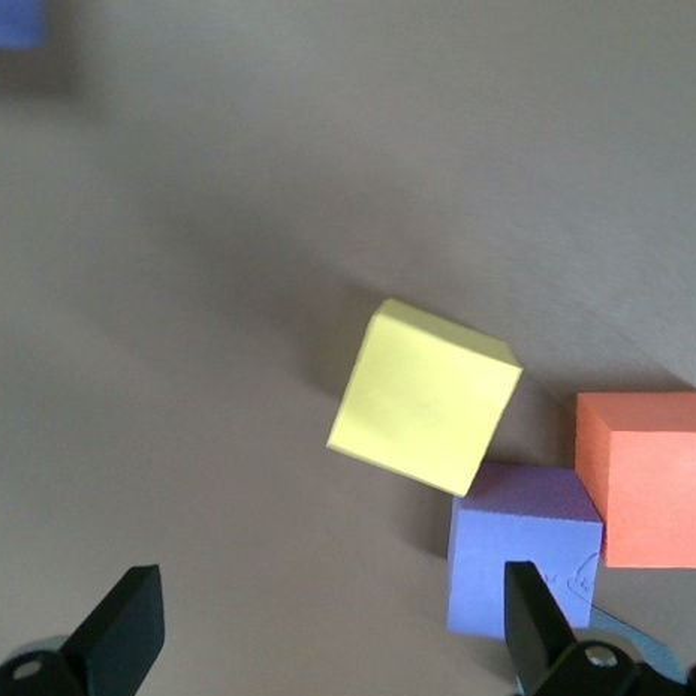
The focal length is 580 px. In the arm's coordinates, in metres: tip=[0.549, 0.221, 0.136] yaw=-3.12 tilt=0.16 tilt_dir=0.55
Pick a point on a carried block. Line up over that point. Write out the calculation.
Carried block: at (11, 26)
Going straight down, the gripper lands at: (370, 467)
Error right in the picture ≈ -0.173 m
Error up in the picture ≈ 0.196 m
Picture right, in the arm's axes = (cos(yaw), sin(yaw)) = (cos(-3.12), sin(-3.12)) = (-1.000, -0.022)
Picture up, in the arm's axes = (-sin(yaw), cos(yaw)) = (0.022, -1.000)
Move = error right * picture right + error up * picture up = -0.173 * (-1.000, -0.022) + 0.196 * (0.022, -1.000) = (0.177, -0.192) m
Target = tip + move = (0.549, 0.221) + (0.177, -0.192) = (0.726, 0.029) m
Distance to move = sqrt(0.177^2 + (-0.192)^2) = 0.261 m
Lined up before the move (within 0.02 m)? 0.261 >= 0.02, so no
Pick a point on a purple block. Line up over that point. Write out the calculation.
Purple block: at (523, 512)
Going straight down, the gripper lands at: (370, 467)
Error right in the picture ≈ 0.064 m
Error up in the picture ≈ -0.020 m
Picture right, in the arm's axes = (cos(yaw), sin(yaw)) = (cos(-3.12), sin(-3.12)) = (-1.000, -0.022)
Picture up, in the arm's axes = (-sin(yaw), cos(yaw)) = (0.022, -1.000)
Move = error right * picture right + error up * picture up = 0.064 * (-1.000, -0.022) + (-0.020) * (0.022, -1.000) = (-0.064, 0.019) m
Target = tip + move = (0.549, 0.221) + (-0.064, 0.019) = (0.485, 0.240) m
Distance to move = sqrt((-0.064)^2 + 0.019^2) = 0.067 m
Lined up before the move (within 0.02 m)? 0.067 >= 0.02, so no
